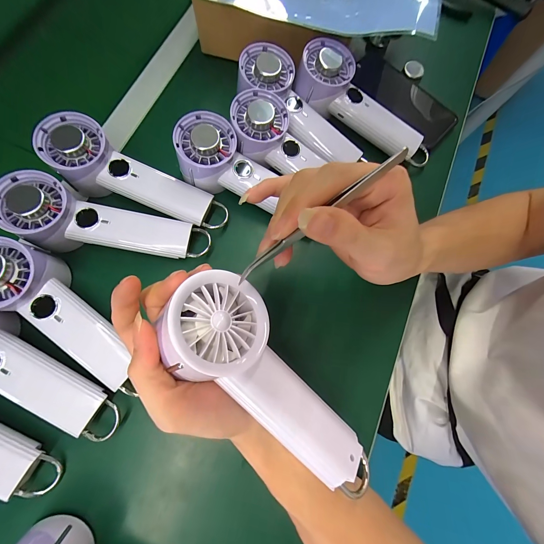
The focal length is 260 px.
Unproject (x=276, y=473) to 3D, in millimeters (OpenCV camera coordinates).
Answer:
(3, 147, 191)

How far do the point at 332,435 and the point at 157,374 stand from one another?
0.406ft

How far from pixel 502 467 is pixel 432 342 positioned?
146 mm

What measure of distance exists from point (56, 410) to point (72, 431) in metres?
0.024

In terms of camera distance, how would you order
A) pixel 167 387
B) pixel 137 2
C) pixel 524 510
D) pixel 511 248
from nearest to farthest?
pixel 167 387 < pixel 524 510 < pixel 511 248 < pixel 137 2

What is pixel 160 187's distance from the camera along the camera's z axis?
0.275 metres

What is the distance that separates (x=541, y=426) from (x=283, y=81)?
406mm

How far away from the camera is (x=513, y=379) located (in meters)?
0.263

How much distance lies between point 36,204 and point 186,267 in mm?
144

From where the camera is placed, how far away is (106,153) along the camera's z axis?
0.872 ft

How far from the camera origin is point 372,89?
464 millimetres

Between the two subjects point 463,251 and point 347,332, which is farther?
point 347,332

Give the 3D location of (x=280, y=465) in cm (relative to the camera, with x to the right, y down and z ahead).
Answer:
(0.6, 14.1, 19.1)

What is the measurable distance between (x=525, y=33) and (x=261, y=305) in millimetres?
1446

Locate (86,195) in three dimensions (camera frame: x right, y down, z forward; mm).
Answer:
(-215, -89, 297)

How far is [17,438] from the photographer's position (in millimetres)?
228

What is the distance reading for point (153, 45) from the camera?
1.254 ft

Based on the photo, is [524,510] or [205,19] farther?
[205,19]

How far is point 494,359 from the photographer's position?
0.296m

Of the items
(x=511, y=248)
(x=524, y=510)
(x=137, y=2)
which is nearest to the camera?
(x=524, y=510)

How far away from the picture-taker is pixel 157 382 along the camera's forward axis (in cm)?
15.2

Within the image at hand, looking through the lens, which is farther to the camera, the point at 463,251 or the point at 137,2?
the point at 137,2

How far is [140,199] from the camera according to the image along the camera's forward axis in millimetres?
281
